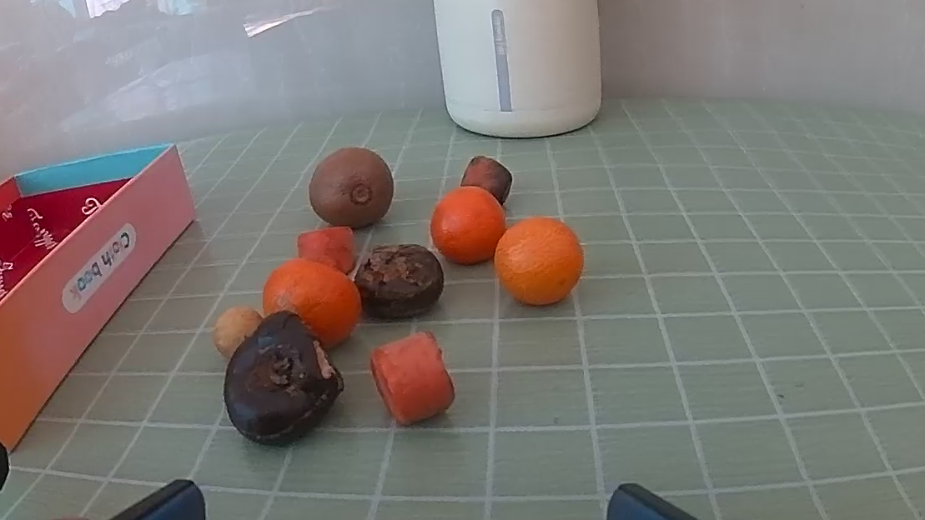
Q: Of the kiwi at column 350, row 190 or the orange at column 540, row 258, which one would someone be wrong to call the one on the right in this photo?
A: the kiwi
Q: Which way would a fan aimed from the orange at column 540, row 258 at the kiwi push the air, left or right as seen by the camera?
A: left
